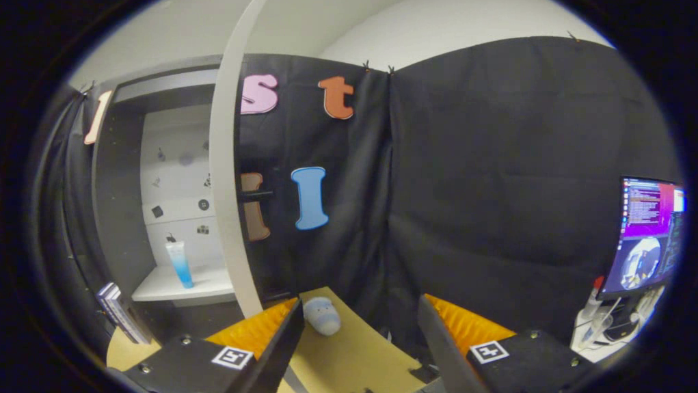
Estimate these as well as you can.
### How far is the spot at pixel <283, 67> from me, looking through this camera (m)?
It's 0.971 metres away.

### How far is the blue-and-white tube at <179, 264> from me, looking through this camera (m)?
It's 0.404 metres away.

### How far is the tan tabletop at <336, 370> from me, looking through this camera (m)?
It's 0.482 metres away.

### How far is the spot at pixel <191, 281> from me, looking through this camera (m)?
It's 0.418 metres away.

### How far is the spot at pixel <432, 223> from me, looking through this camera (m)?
It's 1.013 metres away.

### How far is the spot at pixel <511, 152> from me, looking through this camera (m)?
It's 0.676 metres away.

